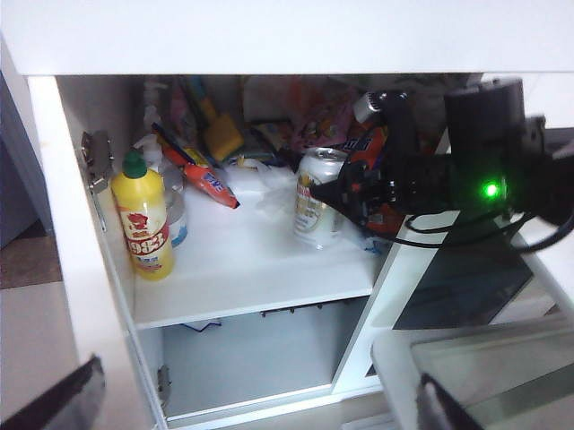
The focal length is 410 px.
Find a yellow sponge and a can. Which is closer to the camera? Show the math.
Yellow sponge: pixel (224, 139), depth: about 87.5 cm
Can: pixel (317, 221), depth: about 51.0 cm
Comparison: 51.0 < 87.5
Answer: can
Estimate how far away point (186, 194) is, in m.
0.83
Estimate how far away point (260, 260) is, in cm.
72.8
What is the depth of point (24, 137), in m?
1.11
